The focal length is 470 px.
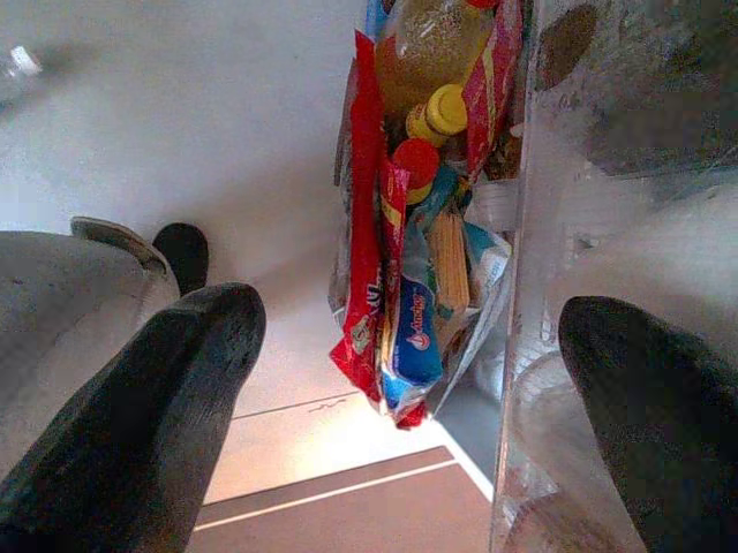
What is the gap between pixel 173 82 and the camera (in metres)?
0.56

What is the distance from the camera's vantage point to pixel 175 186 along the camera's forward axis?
0.58m

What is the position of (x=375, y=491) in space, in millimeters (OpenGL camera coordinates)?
(9, -348, -736)

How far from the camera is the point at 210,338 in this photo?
7.4cm

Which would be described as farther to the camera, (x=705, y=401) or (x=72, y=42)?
(x=72, y=42)

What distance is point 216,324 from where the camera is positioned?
0.08 meters

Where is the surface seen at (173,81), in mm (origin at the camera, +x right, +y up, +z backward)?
(-235, 228, -558)

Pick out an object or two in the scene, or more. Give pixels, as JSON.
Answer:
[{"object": "door shelf", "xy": [519, 230]}]

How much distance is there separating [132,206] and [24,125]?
0.14 meters

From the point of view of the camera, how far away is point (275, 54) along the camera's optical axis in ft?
1.92

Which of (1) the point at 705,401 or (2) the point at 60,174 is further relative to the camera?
(2) the point at 60,174

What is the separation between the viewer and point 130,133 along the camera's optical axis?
1.821 ft

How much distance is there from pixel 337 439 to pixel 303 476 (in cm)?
7.5

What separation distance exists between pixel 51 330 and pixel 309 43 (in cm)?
55.5

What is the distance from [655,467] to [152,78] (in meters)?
0.62

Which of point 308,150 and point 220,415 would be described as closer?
point 220,415

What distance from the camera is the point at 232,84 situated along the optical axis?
0.58 meters

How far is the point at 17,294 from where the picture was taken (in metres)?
0.13
